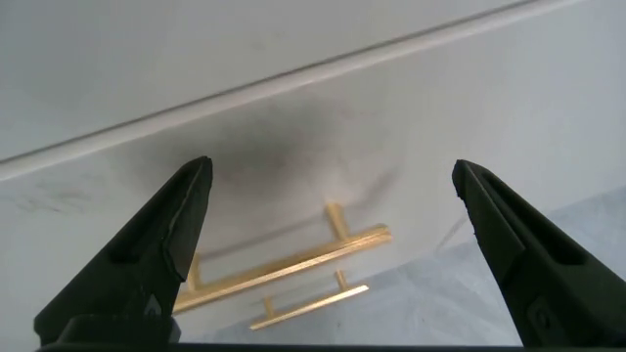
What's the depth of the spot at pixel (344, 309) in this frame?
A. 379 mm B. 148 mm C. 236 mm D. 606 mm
D
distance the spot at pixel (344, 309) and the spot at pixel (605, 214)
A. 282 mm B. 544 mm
B
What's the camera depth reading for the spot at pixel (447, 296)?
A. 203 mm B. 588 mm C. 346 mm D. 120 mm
B
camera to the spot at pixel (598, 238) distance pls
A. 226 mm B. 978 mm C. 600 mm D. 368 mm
C
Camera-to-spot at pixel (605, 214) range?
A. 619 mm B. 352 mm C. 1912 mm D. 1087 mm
A
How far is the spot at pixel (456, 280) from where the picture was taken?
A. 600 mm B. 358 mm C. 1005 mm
A
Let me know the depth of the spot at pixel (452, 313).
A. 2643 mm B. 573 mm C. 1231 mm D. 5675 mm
B
